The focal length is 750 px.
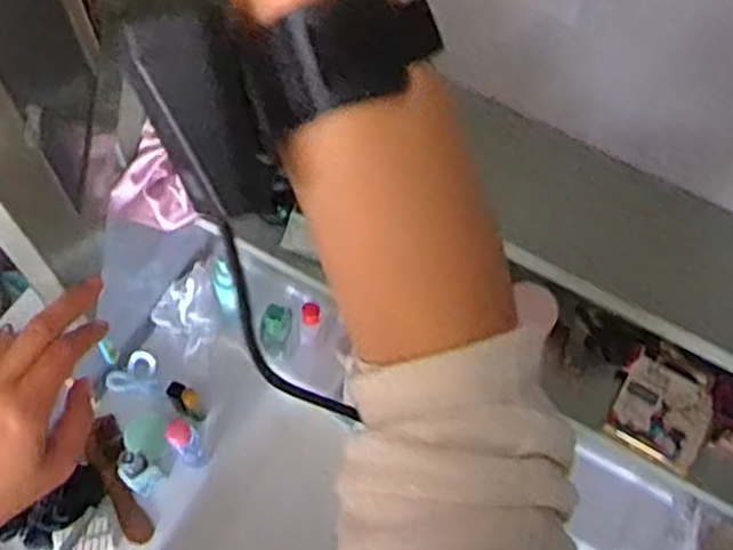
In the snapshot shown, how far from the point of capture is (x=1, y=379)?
41.8 centimetres

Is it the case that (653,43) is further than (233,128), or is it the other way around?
(653,43)

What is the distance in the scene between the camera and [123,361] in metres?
0.975

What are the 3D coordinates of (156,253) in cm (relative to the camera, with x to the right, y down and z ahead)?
(-27.6, -2.8, 99.4)

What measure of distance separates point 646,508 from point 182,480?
568 mm

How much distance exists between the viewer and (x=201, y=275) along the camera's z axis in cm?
101.8

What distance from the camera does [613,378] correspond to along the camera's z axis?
2.156 ft

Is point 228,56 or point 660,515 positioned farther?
point 660,515

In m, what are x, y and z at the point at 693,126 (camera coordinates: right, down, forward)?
(0.222, -0.101, 0.512)

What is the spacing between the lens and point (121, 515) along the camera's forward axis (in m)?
0.916

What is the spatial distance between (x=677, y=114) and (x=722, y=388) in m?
0.260

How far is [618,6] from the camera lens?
0.446 meters

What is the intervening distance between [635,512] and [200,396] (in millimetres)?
559

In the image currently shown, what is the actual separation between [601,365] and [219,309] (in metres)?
0.525

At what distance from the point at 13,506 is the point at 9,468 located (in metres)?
0.022

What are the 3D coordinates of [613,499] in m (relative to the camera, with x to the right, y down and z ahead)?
(0.306, 0.278, 0.935)

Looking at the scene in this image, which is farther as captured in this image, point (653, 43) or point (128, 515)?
point (128, 515)

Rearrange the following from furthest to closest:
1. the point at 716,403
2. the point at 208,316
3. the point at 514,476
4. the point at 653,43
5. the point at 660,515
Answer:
the point at 208,316 > the point at 660,515 > the point at 716,403 > the point at 653,43 > the point at 514,476

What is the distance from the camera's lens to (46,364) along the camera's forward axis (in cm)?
42.8

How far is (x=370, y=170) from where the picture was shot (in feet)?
0.831

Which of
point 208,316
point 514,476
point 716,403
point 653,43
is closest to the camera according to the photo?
point 514,476

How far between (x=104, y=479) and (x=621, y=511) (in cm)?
63.8

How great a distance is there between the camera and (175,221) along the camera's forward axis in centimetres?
71.2
